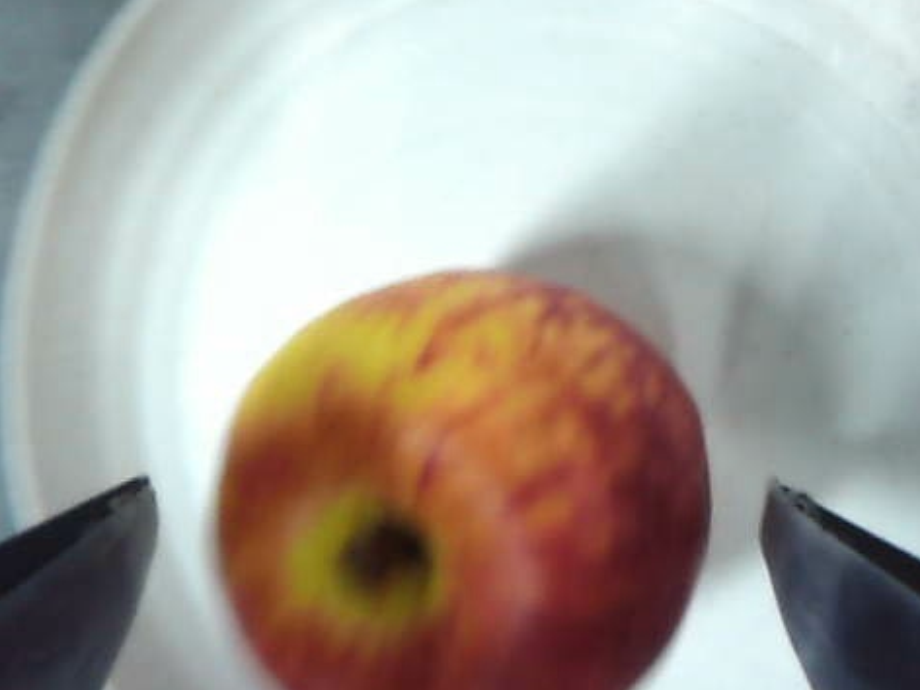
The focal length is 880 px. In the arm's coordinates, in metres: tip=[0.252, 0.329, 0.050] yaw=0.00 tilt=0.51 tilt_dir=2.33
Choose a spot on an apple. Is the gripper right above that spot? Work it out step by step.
Apple: pixel (464, 513)
Spot straight below the gripper: (478, 502)
Error right in the image ~ 0.008 m
Error up in the image ~ 0.005 m
Image right, in the arm's axes = (cos(yaw), sin(yaw)) = (cos(0.00), sin(0.00)) = (1.000, 0.000)
Image up, in the arm's axes = (-sin(yaw), cos(yaw)) = (0.000, 1.000)
Move = error right * image right + error up * image up = 0.008 * (1.000, 0.000) + 0.005 * (0.000, 1.000) = (0.008, 0.005) m
New position = tip + move = (0.252, 0.329) + (0.008, 0.005) = (0.260, 0.334) m
Distance to move = sqrt(0.008**2 + 0.005**2) = 0.009 m
Lined up (within 0.02 m)? 0.009 < 0.02, so yes
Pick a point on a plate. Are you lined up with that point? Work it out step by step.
Plate: pixel (427, 102)
Spot straight below the gripper: (478, 502)
Error right in the image ~ -0.023 m
Error up in the image ~ 0.070 m
Image right, in the arm's axes = (cos(yaw), sin(yaw)) = (cos(0.00), sin(0.00)) = (1.000, 0.000)
Image up, in the arm's axes = (-sin(yaw), cos(yaw)) = (0.000, 1.000)
Move = error right * image right + error up * image up = -0.023 * (1.000, 0.000) + 0.070 * (0.000, 1.000) = (-0.023, 0.070) m
New position = tip + move = (0.252, 0.329) + (-0.023, 0.070) = (0.229, 0.399) m
Distance to move = sqrt((-0.023)**2 + 0.070**2) = 0.074 m
Lined up (within 0.02 m)? 0.074 >= 0.02, so no
